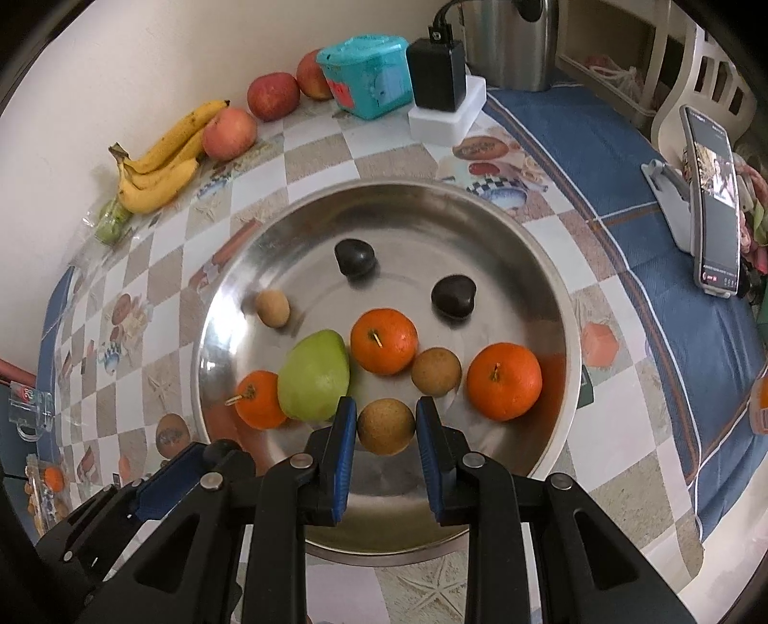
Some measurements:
I need to know which is nearer the camera, the loose brown fruit near <436, 371> or the brown round fruit near <385, 426>.
Answer: The brown round fruit.
0.5 in of clearance, enough for the loose brown fruit near <436, 371>?
Answer: No.
How far into the scene is the small orange, counting from the camera? No need to be exact.
Answer: About 6 in.
